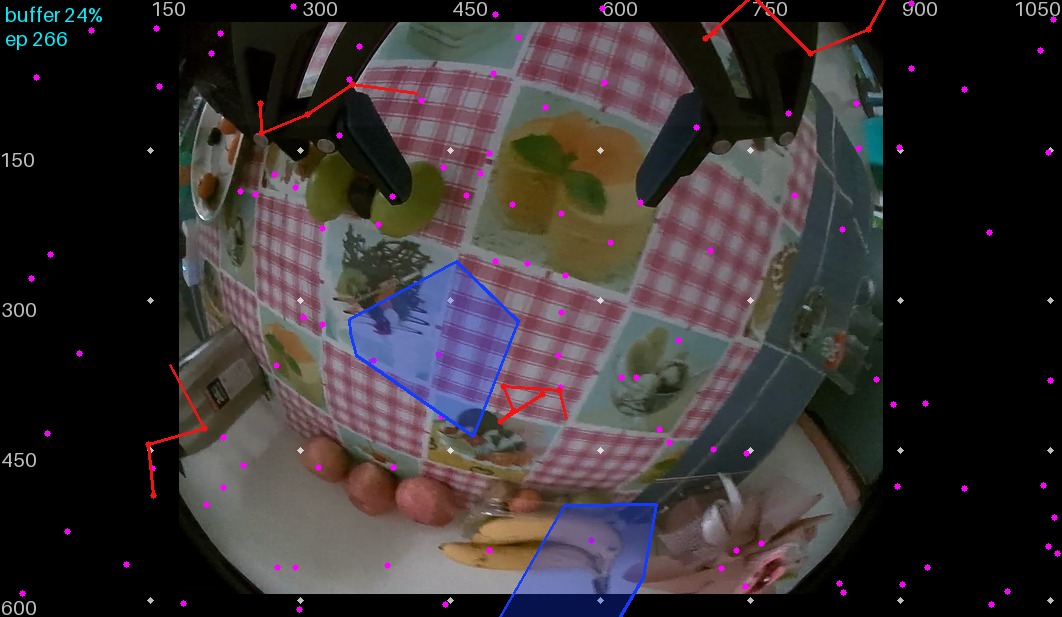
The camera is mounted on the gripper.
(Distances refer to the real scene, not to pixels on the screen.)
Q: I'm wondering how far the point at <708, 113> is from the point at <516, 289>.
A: Approx. 6.2 inches
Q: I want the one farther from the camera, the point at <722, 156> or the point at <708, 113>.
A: The point at <722, 156>
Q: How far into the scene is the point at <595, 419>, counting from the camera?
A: Approx. 8.7 inches
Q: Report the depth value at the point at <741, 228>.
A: Approx. 6.4 inches
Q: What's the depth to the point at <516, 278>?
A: Approx. 7.3 inches
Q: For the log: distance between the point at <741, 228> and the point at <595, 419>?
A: Approx. 8.2 inches
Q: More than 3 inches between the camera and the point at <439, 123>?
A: Yep
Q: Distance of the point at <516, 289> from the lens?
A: Approx. 7.4 inches
